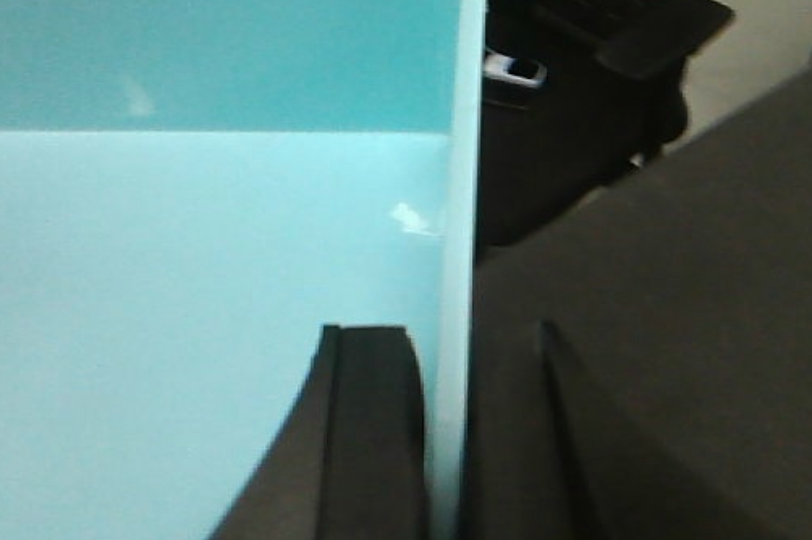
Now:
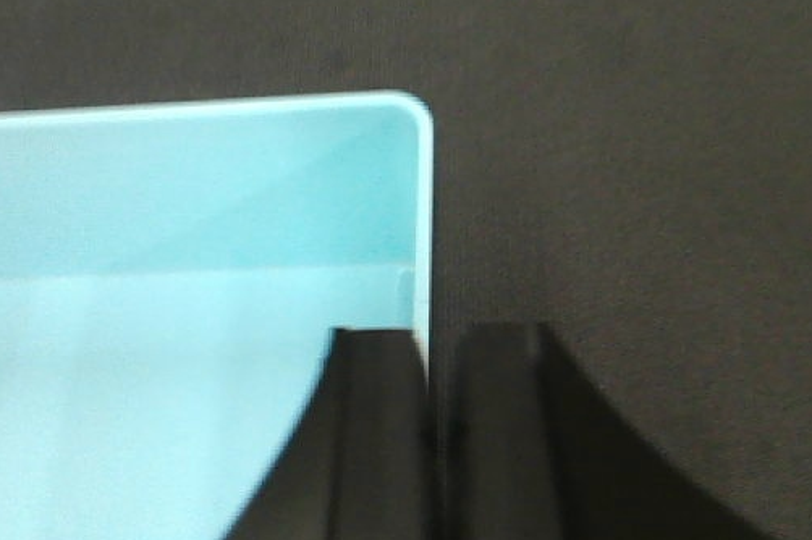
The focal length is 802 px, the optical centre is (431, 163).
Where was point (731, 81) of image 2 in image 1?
[736, 451]
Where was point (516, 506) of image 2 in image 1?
on the gripper
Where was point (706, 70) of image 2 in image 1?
[717, 438]
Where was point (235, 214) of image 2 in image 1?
hidden
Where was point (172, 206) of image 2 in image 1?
hidden
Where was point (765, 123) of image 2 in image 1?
[758, 492]
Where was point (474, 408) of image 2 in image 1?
on the gripper
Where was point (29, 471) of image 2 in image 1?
out of view
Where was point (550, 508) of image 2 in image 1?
on the gripper
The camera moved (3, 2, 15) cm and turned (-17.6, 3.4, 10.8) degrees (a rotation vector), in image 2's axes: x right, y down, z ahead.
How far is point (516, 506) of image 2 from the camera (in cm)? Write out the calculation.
In image 1: it moves with the camera, so can't triangulate
Estimated depth: about 8.0 cm
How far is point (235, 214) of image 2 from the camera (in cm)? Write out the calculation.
In image 1: hidden, so can't triangulate
Estimated depth: about 28.5 cm
